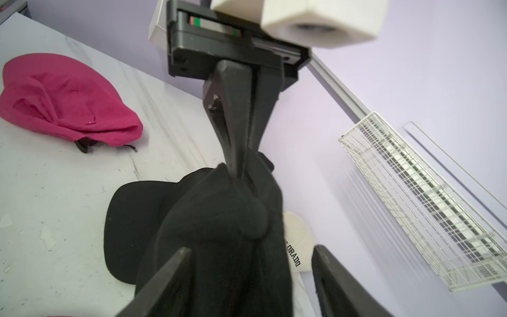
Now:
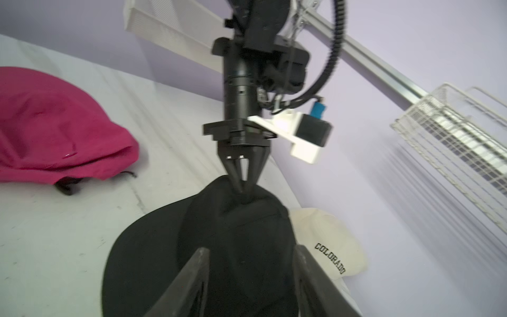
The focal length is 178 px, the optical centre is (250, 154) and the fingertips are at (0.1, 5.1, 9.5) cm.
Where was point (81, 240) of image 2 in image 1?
[88, 185]
